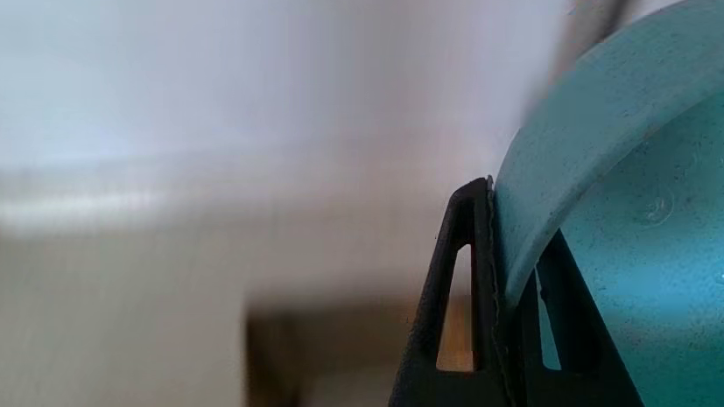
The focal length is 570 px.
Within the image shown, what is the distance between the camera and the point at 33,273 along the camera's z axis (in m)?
0.46

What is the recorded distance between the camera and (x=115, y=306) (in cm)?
44.6

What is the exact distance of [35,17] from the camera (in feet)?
1.10

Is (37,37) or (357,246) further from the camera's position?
(357,246)

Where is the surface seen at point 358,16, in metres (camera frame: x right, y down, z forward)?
(0.000, -0.112, 0.348)

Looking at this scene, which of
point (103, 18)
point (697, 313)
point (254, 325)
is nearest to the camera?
point (697, 313)

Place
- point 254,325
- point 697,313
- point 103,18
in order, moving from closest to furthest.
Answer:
point 697,313 < point 103,18 < point 254,325

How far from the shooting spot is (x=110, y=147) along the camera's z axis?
416 millimetres

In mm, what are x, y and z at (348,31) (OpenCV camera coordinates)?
(-6, -105, 356)

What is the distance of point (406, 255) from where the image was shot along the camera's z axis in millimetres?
471

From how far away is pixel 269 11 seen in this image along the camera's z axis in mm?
342

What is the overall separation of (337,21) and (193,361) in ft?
0.84

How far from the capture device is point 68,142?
0.41 meters

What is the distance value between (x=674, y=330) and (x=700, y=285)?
0.046ft

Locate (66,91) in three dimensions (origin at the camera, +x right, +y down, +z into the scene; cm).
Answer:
(-17.8, -6.8, 37.6)

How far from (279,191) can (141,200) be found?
0.340 ft

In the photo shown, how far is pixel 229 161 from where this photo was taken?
1.432 ft

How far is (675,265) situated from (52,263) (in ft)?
1.49

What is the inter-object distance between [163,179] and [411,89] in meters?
0.20

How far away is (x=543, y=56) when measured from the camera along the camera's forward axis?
38.1 cm

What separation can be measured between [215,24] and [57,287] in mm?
246

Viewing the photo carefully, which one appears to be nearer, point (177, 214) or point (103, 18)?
point (103, 18)
